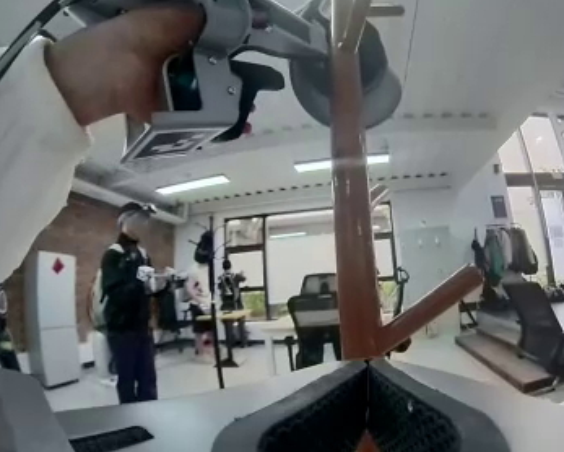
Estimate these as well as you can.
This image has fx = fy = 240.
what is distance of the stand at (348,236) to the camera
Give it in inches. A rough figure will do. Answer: Somewhere near 7 in.
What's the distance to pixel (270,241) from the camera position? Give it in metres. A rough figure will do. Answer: That's 4.83 m.
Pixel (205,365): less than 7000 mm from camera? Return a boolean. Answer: true
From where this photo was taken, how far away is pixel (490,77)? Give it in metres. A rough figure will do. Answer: It's 1.51 m away.
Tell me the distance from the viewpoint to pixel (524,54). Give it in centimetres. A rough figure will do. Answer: 115 cm or so.
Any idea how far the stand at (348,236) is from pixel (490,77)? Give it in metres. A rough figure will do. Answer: ~2.60 m
